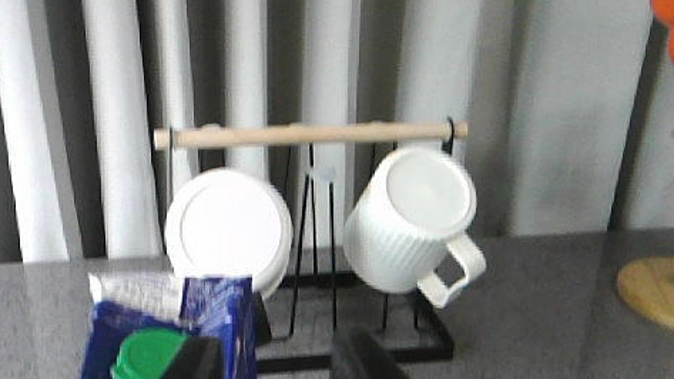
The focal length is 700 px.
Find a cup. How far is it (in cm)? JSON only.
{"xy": [409, 220], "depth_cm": 49.3}
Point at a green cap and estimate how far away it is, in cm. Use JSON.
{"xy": [150, 348], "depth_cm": 24.6}
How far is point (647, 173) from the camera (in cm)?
78.7
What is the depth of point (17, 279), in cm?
68.1
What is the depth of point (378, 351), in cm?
10.2
